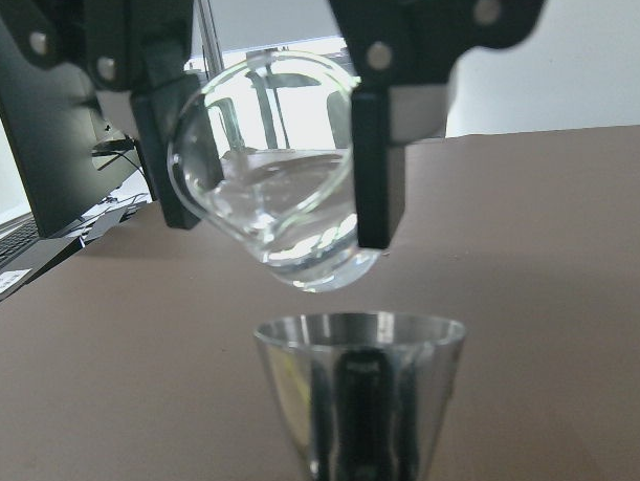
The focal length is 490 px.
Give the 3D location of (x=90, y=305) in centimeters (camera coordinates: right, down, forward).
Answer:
(-27.2, 7.7, 57.5)

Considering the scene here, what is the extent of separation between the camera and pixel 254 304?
0.528 metres

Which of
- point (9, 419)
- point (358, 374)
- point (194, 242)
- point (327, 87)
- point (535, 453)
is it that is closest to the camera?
point (358, 374)

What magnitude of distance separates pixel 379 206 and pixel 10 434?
40.2 cm

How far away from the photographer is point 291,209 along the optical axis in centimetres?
16.0

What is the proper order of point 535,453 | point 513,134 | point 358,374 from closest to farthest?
point 358,374 < point 535,453 < point 513,134

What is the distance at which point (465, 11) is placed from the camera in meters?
0.101

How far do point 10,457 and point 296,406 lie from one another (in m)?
0.365

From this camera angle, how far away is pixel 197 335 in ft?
1.588

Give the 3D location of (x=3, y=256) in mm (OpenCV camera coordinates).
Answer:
(-633, 32, 966)

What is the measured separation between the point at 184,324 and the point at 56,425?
0.152 m

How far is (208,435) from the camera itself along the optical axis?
361mm

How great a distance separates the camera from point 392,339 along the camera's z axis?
0.157 meters

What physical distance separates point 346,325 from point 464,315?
1.049 feet

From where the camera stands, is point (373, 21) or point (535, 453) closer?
point (373, 21)

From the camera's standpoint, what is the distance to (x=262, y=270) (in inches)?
23.60

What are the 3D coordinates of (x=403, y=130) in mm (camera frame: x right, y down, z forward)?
(21, -27, 121)

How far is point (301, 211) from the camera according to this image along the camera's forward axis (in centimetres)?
15.9

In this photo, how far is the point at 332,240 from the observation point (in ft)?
0.521

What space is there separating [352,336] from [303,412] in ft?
0.183

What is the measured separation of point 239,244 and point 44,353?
27.6 centimetres

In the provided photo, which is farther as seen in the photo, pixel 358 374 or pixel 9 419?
pixel 9 419

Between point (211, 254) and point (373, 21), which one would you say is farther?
point (211, 254)
